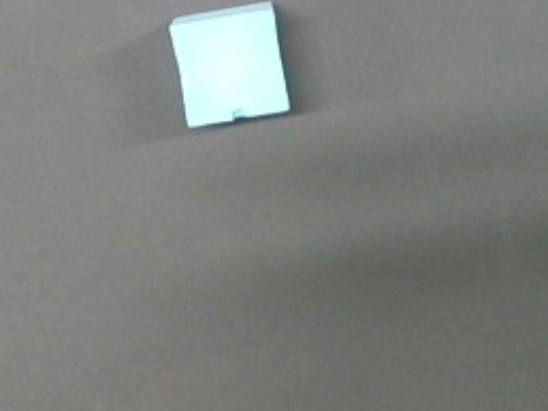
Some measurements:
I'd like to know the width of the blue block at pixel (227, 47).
Approximately 5.8cm.

